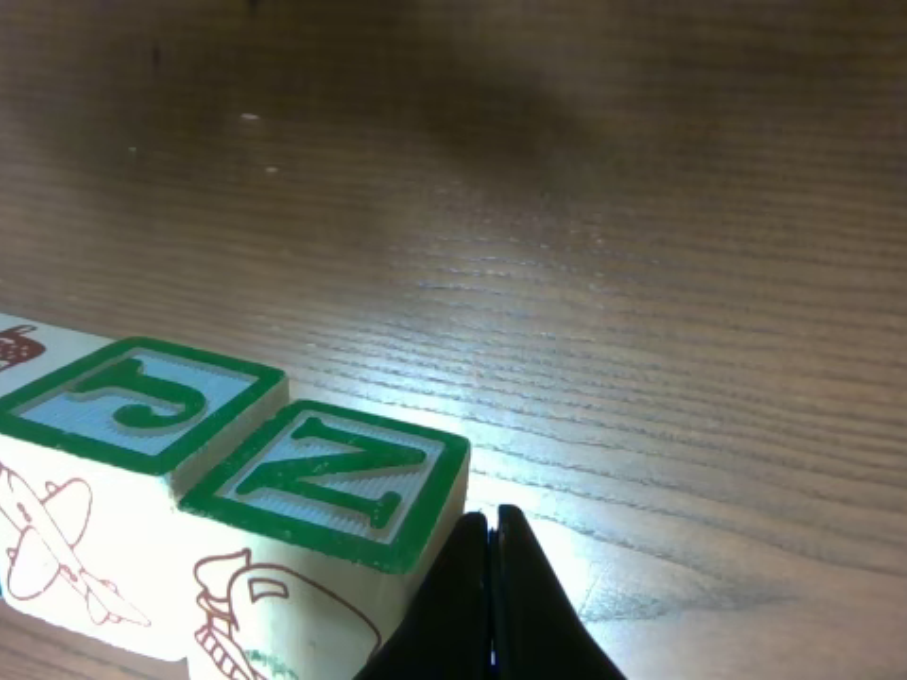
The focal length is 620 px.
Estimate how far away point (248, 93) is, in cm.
19.2
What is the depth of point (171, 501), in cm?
8.3
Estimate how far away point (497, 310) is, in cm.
19.0
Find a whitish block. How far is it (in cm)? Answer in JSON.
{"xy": [91, 444], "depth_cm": 8.7}
